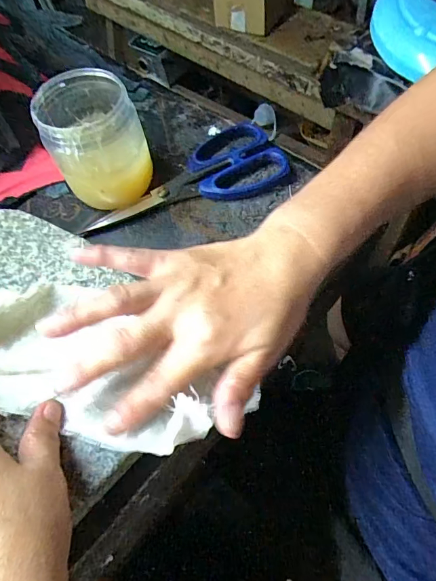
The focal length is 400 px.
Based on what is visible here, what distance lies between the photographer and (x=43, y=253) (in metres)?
0.319

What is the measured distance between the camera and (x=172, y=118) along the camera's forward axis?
16.28 inches

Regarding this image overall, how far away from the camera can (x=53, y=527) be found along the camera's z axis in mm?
175

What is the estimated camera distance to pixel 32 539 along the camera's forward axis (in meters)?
0.166

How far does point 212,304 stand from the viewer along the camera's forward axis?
0.738 ft

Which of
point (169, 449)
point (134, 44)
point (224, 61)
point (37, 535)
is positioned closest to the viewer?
point (37, 535)

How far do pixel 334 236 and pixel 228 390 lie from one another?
11.3cm

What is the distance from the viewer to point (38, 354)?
27.2 centimetres

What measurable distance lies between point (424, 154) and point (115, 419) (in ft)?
0.859

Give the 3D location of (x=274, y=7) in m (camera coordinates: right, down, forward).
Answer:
(0.150, -0.742, 1.063)

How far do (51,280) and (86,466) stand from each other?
139 mm

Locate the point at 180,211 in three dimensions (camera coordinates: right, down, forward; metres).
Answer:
(-0.032, -0.068, 0.351)

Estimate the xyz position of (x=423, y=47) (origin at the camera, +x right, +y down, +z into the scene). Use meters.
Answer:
(0.274, -0.323, 0.532)

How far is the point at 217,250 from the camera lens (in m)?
0.254

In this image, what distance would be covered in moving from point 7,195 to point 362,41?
1.778 feet

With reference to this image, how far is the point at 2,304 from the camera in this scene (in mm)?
258

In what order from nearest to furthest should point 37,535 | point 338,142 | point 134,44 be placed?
1. point 37,535
2. point 338,142
3. point 134,44

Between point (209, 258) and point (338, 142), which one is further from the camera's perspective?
point (338, 142)

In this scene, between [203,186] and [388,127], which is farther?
[203,186]

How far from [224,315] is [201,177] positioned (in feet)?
0.590

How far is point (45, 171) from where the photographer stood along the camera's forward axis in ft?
1.269

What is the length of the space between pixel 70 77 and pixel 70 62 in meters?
0.137

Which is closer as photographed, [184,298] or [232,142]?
[184,298]
